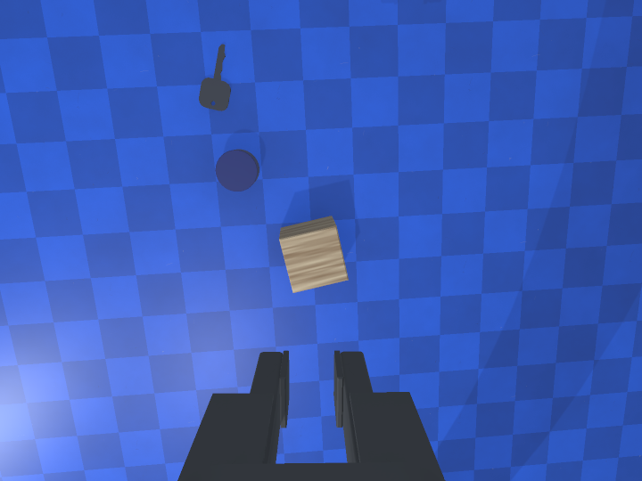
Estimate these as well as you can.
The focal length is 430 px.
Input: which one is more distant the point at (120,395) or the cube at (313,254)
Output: The point at (120,395).
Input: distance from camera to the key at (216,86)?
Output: 38.4 centimeters.
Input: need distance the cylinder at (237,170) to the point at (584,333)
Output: 40.6 centimeters.
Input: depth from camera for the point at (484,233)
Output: 43.5 centimeters.
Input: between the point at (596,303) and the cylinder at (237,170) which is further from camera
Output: The point at (596,303).
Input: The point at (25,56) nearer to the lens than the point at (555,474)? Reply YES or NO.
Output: YES.
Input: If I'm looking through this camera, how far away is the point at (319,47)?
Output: 38.6 centimeters.
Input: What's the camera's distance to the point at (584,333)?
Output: 46.9 centimeters.
